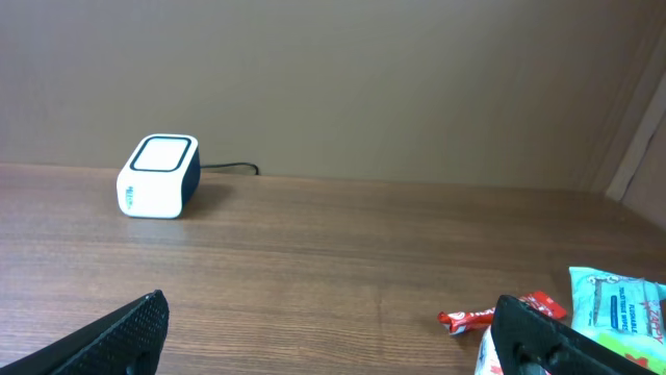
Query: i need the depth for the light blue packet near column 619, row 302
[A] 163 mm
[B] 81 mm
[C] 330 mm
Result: C
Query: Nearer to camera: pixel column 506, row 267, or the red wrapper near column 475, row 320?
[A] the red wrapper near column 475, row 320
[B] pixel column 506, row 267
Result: A
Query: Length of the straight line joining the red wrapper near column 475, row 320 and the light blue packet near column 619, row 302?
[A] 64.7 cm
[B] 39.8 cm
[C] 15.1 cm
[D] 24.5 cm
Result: C
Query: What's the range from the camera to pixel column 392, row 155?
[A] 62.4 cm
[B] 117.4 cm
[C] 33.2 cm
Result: A
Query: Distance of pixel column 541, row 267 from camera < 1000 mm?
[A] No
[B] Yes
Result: B
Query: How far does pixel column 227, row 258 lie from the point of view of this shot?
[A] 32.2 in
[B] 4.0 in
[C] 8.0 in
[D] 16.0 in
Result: D
